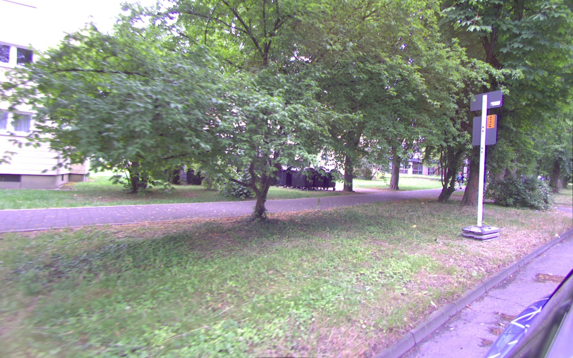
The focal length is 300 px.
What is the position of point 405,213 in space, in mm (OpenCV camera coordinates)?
(3762, 1111, 9063)

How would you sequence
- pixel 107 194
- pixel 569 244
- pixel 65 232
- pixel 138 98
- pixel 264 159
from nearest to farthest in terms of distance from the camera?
1. pixel 138 98
2. pixel 264 159
3. pixel 65 232
4. pixel 569 244
5. pixel 107 194

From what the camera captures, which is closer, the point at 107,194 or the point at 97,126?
the point at 97,126

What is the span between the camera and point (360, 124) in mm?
6017

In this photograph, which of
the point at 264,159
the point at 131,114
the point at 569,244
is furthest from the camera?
the point at 569,244

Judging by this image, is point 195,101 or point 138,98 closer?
point 138,98

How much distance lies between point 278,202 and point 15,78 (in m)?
8.13

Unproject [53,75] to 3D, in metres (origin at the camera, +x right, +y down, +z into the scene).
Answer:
(-2.43, -1.02, 3.14)

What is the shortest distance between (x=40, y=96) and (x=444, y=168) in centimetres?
1514

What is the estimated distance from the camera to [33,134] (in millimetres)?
3142

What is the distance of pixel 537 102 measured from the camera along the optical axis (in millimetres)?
9201

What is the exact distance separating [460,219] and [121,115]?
8.63 metres

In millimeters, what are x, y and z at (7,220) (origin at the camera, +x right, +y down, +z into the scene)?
(-5272, 828, 5665)

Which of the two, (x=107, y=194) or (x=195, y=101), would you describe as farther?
(x=107, y=194)

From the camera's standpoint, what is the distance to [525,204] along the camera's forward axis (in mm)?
12868

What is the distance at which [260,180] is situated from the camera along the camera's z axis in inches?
262

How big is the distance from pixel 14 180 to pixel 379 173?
38879 millimetres

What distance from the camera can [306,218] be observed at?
25.3 ft

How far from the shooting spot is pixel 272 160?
395 cm

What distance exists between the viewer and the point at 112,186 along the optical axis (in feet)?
48.2

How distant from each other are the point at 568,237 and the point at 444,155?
6.61 metres

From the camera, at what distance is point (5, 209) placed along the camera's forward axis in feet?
22.8

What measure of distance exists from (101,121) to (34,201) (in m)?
7.93
